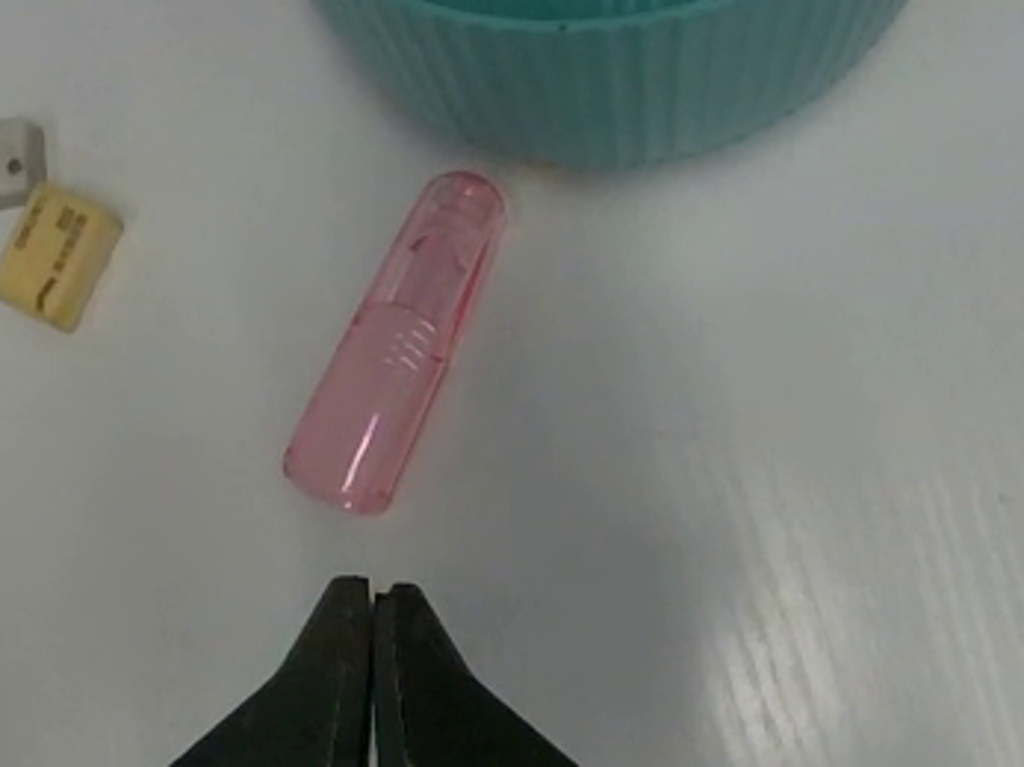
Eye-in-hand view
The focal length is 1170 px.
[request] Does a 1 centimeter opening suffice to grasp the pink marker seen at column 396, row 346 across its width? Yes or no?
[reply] No
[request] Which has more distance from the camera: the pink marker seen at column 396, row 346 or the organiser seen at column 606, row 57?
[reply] I'd go with the pink marker.
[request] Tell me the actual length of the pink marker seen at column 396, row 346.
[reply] My estimate is 8.5 centimeters.
